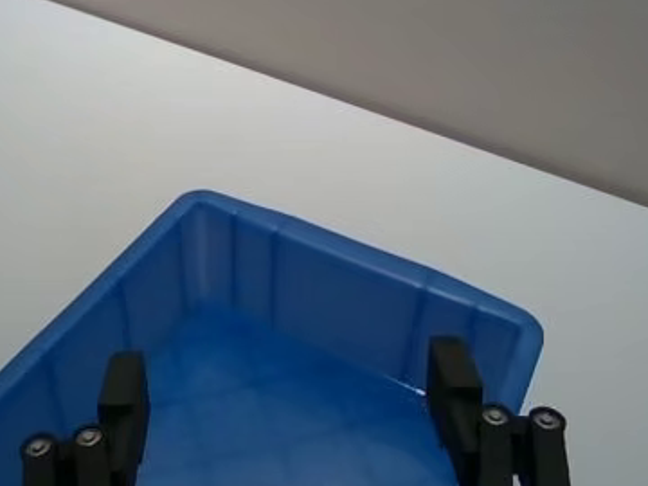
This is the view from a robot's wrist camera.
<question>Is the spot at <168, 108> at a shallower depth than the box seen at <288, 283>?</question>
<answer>No.</answer>
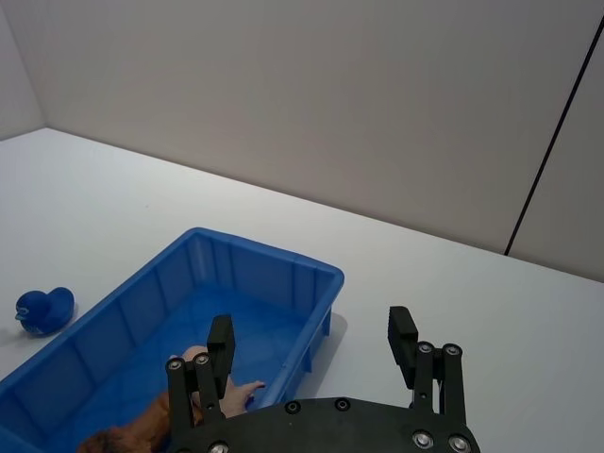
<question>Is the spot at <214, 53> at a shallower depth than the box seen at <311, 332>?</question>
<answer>No.</answer>
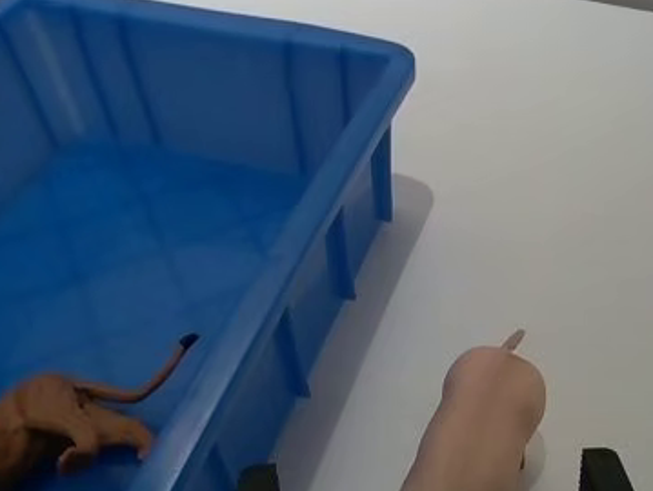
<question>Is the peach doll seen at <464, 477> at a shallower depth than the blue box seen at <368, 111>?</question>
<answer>Yes.</answer>
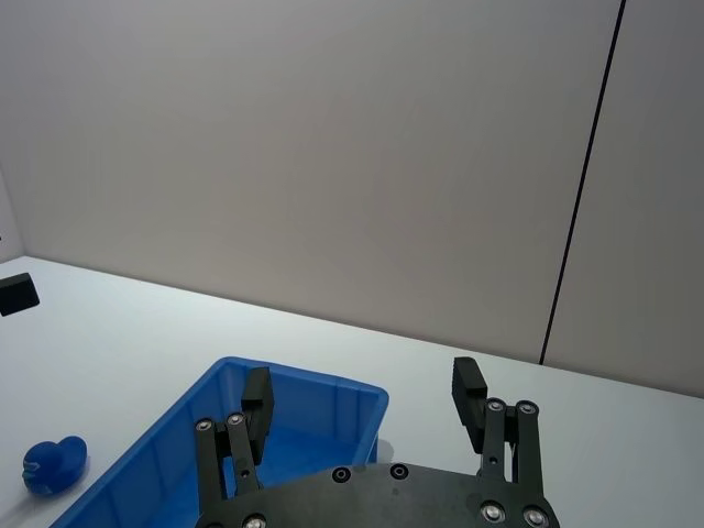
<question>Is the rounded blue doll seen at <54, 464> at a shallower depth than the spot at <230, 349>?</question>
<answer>Yes.</answer>
